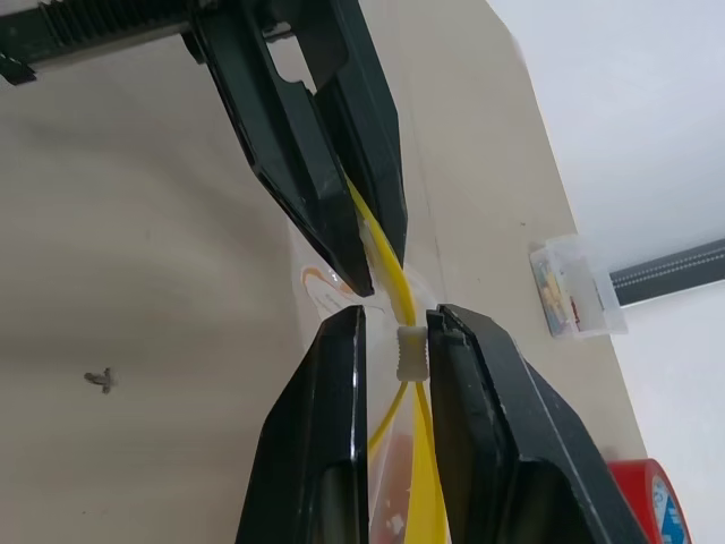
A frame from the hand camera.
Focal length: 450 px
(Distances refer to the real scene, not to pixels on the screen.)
1. Distance of point <395, 307> relative to point <248, 26>? Round it. Answer in a sentence.
I get 7 centimeters.
2. Point <375, 102> and point <591, 283>: how much farther off is the second one? Round it. Tell me briefly.
Roughly 36 centimeters farther from the camera.
3. Find the small white slider and give the pixel.
<411, 354>
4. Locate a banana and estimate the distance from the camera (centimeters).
I can't see the banana here.
